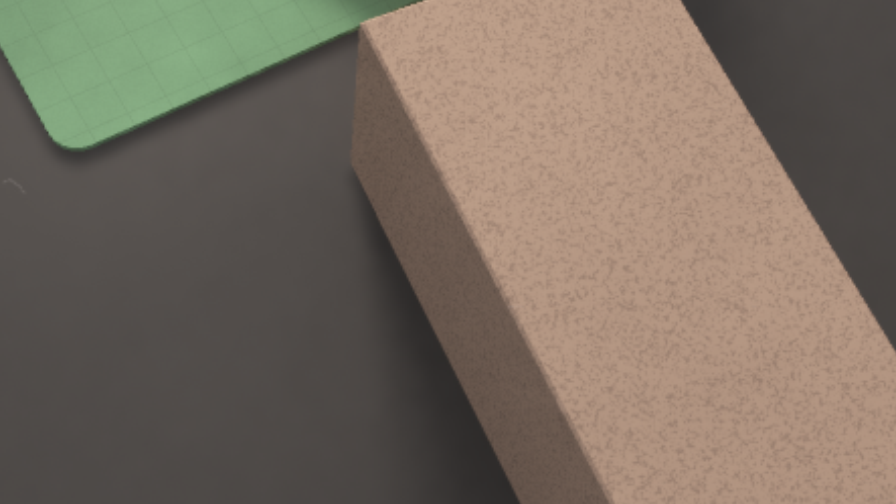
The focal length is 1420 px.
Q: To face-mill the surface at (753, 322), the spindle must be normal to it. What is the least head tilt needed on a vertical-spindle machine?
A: 0°.
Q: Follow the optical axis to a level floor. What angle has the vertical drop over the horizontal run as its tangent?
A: 64°.
